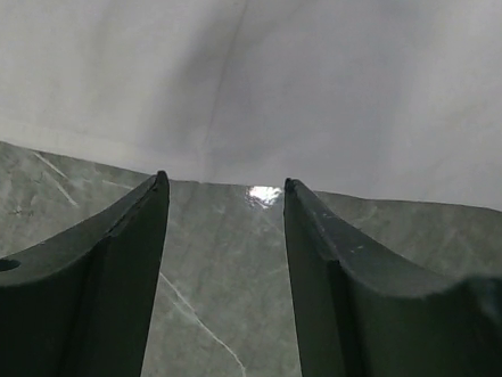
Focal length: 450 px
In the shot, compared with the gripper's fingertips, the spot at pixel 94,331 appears lower.
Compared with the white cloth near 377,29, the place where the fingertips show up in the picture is lower.
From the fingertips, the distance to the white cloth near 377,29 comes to 4.2 in.
